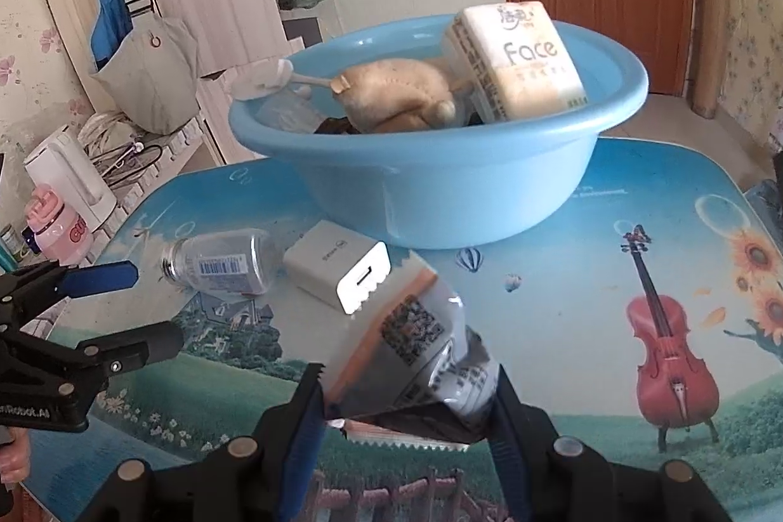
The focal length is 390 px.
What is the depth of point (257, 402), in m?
0.17
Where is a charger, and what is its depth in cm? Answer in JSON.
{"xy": [337, 264], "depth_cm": 19.0}
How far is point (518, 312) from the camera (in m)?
0.18
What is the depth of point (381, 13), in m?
1.30
